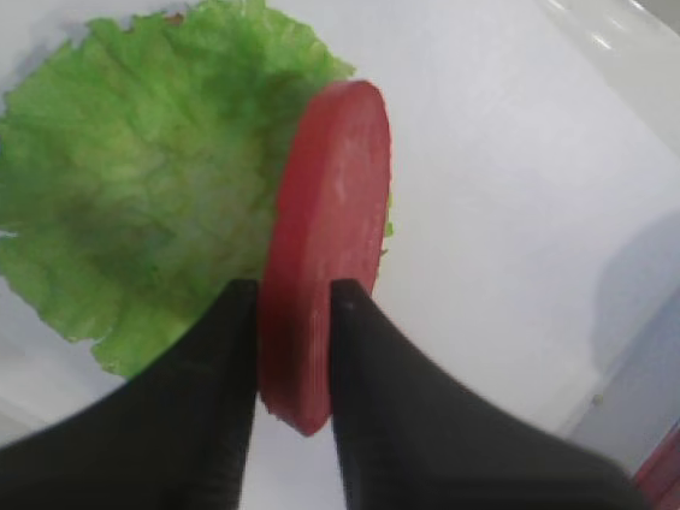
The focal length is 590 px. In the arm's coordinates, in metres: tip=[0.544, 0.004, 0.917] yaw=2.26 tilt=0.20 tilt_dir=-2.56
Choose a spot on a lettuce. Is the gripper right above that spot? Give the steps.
Lettuce: pixel (139, 164)
Spot straight below the gripper: (295, 324)
Offset right in the picture ≈ -0.045 m
Offset up in the picture ≈ 0.027 m
Picture right, in the arm's axes = (cos(yaw), sin(yaw)) = (cos(2.26), sin(2.26)) = (-0.636, 0.772)
Picture up, in the arm's axes = (-sin(yaw), cos(yaw)) = (-0.772, -0.636)
Move = offset right × picture right + offset up × picture up = -0.045 × (-0.636, 0.772) + 0.027 × (-0.772, -0.636) = (0.008, -0.052) m
New position = tip + move = (0.544, 0.004) + (0.008, -0.052) = (0.552, -0.048) m
Distance to move = √(0.008² + (-0.052)²) = 0.053 m
Lined up (within 0.02 m)? 0.053 ≥ 0.02, so no
